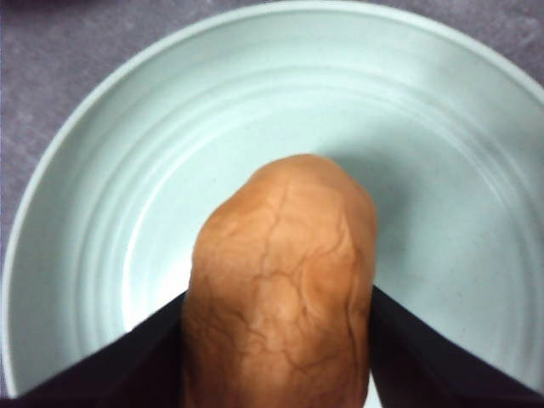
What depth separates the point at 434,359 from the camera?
8.0cm

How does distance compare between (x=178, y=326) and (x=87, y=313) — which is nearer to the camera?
(x=178, y=326)

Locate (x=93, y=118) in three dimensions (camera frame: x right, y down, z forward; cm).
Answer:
(-6.4, -2.9, 13.3)

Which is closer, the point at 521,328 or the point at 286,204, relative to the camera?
the point at 286,204

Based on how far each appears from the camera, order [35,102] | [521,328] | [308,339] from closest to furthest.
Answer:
[308,339]
[521,328]
[35,102]

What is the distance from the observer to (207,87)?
140 millimetres

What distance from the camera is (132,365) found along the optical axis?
0.076m

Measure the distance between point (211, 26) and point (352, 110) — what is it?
2.24 inches

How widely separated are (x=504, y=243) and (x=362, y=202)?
67 mm

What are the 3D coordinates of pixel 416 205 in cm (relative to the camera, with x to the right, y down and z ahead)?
(4.9, 0.1, 13.7)

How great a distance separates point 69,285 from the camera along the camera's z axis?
0.456 feet

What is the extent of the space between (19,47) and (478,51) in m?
0.181

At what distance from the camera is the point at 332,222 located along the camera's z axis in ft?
0.286

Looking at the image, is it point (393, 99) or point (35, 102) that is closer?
point (393, 99)

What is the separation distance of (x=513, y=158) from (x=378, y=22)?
0.063 m

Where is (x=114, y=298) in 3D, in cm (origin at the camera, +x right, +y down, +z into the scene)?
(-6.1, 3.5, 14.3)

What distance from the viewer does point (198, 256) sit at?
9.0cm

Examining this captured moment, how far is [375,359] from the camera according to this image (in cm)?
10.2

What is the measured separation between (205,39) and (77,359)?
4.81 inches

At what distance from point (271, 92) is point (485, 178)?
81 mm

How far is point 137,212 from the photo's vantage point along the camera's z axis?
0.473 feet

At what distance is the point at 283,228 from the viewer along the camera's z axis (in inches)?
3.37

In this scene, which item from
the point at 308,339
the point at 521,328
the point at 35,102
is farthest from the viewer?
the point at 35,102
